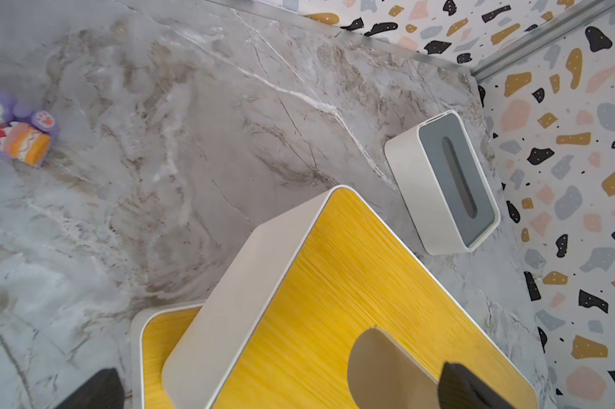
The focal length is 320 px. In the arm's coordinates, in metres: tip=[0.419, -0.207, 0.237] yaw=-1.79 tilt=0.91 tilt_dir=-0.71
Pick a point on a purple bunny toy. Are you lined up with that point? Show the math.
Purple bunny toy: at (23, 128)
Where the gripper would land if it went straight down: (239, 367)
Gap right in the picture ≈ -0.110 m
Gap up in the picture ≈ 0.136 m
Picture right, in the arm's axes = (cos(yaw), sin(yaw)) = (cos(-1.79), sin(-1.79)) = (-0.217, -0.976)
Picture up, in the arm's axes = (-sin(yaw), cos(yaw)) = (0.976, -0.217)
Move = gap right * picture right + gap up * picture up = -0.110 * (-0.217, -0.976) + 0.136 * (0.976, -0.217) = (0.157, 0.078) m
Target = tip + move = (0.419, -0.207) + (0.157, 0.078) = (0.576, -0.129) m
Distance to move = sqrt(0.157^2 + 0.078^2) = 0.175 m
Lined up (within 0.02 m)? 0.175 >= 0.02, so no
